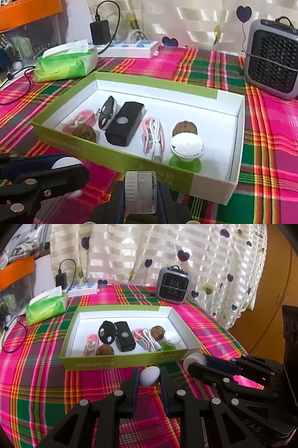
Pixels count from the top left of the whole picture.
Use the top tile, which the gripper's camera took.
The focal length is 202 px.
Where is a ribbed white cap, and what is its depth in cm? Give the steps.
Location: (140, 192)
Edges: (140, 171), (140, 215)
Apparent span = 215 - 171 = 44 px
True span: about 2.7 cm
Distance from the camera = focal length * true span / apparent span = 202 * 2.7 / 44 = 12.4 cm
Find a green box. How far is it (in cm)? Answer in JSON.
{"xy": [139, 161], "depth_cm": 17.5}
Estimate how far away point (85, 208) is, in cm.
17.9
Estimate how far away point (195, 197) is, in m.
0.177
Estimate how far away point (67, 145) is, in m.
0.220
